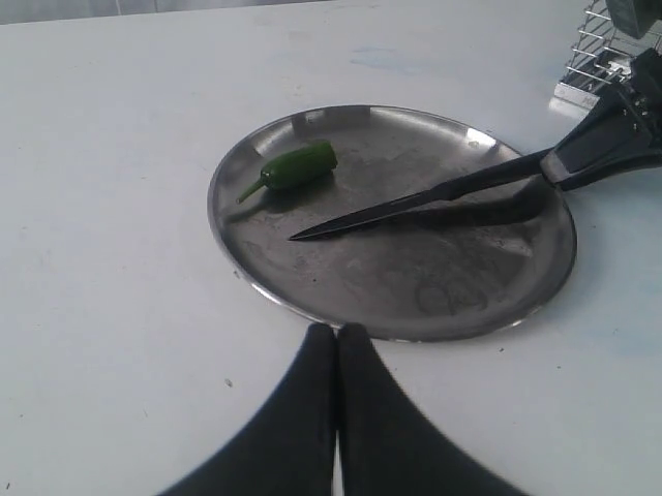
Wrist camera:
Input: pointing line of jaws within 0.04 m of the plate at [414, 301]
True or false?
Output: False
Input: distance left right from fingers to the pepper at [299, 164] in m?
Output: 0.024 m to the left
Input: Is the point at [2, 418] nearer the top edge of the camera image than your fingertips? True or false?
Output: False
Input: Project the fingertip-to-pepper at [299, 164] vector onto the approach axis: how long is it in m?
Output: 0.270 m
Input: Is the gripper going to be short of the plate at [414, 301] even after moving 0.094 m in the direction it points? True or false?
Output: True
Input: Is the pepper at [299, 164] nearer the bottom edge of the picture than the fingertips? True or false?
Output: False
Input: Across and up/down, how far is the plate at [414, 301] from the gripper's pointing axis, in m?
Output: 0.049 m to the right and 0.077 m down
